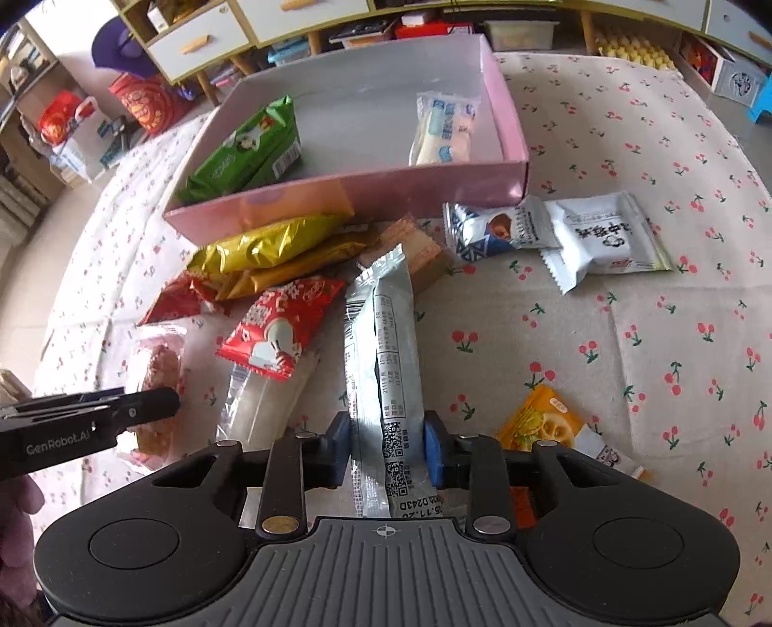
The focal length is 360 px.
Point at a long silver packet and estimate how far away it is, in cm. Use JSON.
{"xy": [390, 473], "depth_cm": 11.8}
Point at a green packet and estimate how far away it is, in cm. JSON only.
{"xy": [264, 146], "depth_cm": 22.1}
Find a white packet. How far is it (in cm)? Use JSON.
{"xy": [604, 234], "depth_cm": 17.3}
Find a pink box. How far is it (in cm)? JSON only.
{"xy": [355, 99], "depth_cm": 29.2}
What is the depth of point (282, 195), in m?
0.203
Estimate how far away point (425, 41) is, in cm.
25.2
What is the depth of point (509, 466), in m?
0.084
